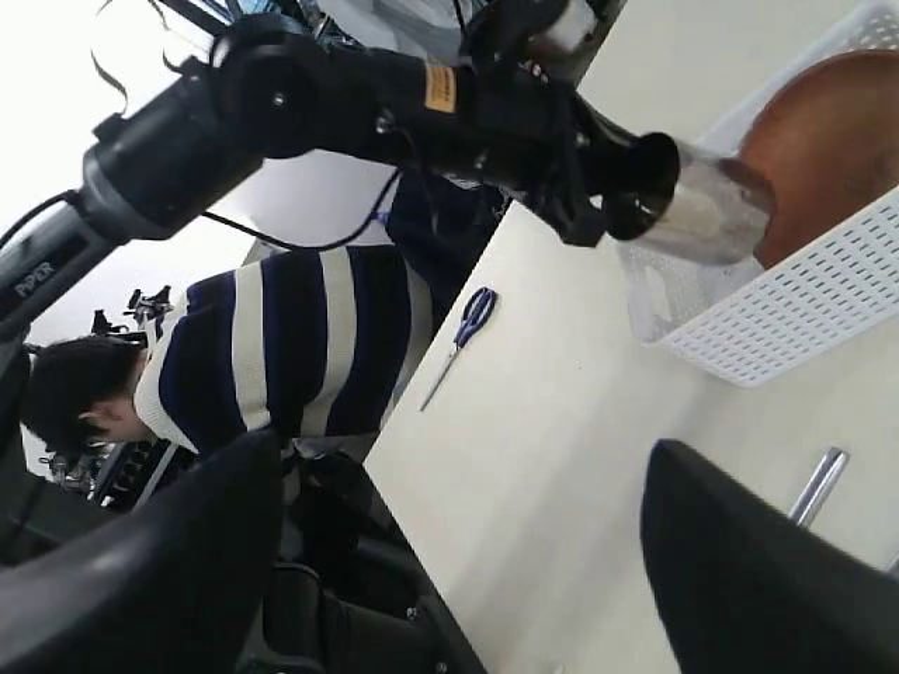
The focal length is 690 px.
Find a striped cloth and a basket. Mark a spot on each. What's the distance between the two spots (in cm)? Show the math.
Striped cloth: at (304, 343), depth: about 123.3 cm
Basket: at (745, 322), depth: about 41.8 cm
Difference across the image: about 43.8 cm
Depth difference = 123.3 - 41.8 = 81.5 cm
Distance = sqrt(difference across the image^2 + depth difference^2) = sqrt(43.8^2 + 81.5^2) = 92.5 cm
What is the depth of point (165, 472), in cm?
225.1
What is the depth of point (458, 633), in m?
0.584
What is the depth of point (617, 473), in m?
0.530
